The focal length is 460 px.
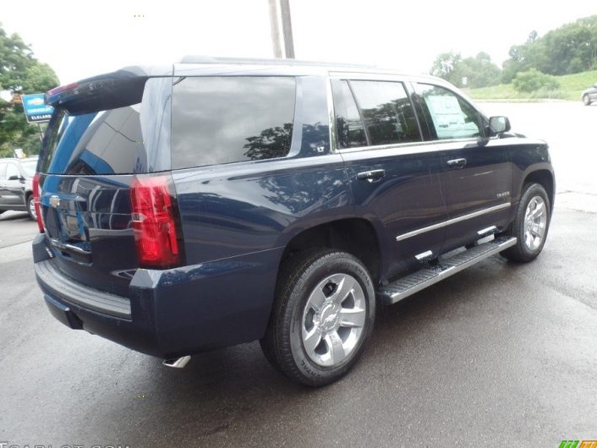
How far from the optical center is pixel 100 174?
2.41 metres

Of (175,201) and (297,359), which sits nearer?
(175,201)

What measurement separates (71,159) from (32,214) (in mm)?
10168

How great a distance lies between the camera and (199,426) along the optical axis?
2.56 meters

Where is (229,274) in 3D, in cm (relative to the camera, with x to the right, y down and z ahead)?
(-35, 26, 234)

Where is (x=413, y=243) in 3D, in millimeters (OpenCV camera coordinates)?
(864, 142, 3396)

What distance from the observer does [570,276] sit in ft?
14.2

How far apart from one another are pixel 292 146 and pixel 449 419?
1749 mm

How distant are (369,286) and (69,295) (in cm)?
182

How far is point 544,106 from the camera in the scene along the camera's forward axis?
3226 centimetres

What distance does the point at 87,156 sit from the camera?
256cm

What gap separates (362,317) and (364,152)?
1093mm

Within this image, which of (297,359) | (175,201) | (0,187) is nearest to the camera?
(175,201)

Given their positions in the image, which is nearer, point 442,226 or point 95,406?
point 95,406

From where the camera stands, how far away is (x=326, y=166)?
2.76 m

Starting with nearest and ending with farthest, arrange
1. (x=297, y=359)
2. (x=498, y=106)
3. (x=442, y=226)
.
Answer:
(x=297, y=359)
(x=442, y=226)
(x=498, y=106)

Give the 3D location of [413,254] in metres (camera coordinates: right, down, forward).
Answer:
(0.87, 0.23, 3.44)

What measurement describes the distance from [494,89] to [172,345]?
199 ft

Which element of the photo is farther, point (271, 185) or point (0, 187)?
point (0, 187)

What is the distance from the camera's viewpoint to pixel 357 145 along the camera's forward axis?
10.0 ft

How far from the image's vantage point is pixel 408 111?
11.7 ft

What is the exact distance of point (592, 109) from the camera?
25.2 metres

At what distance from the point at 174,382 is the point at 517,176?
11.8 ft
